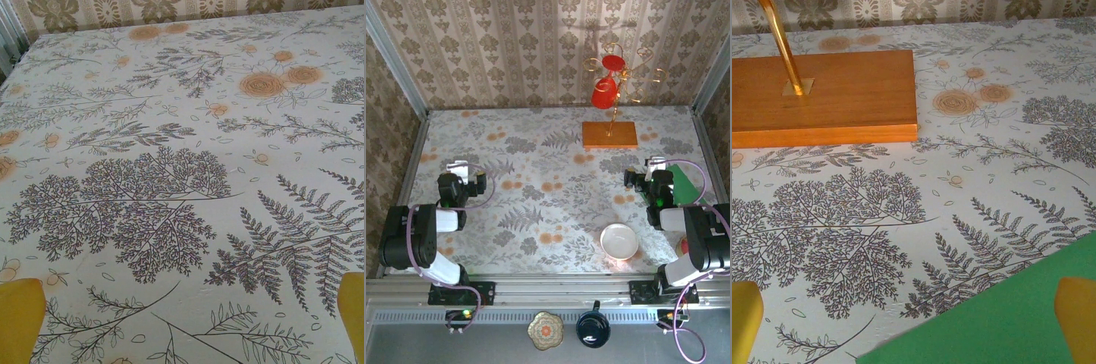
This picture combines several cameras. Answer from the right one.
Along the viewing direction, how far away is the green paper at <1016, 310>? Give it in millimetres. Return JSON. -> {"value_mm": 158}
Judging from the image, how far is the green paper at <1016, 310> from the spot at pixel <913, 319>? Give it in millimetres. Return JSON. -> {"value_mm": 55}
How long would a straight line from the spot at pixel <775, 224> to the spot at pixel <1042, 34> be? Give it in millimetres. Return JSON. -> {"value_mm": 365}
Please give distance of the spot at pixel <1026, 56> from the spot at pixel <1085, 24>. Give it in millimetres. Return JSON. -> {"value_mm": 120}
The spot at pixel <1042, 34>: more than 900 mm from the lens or not? Return JSON. -> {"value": false}
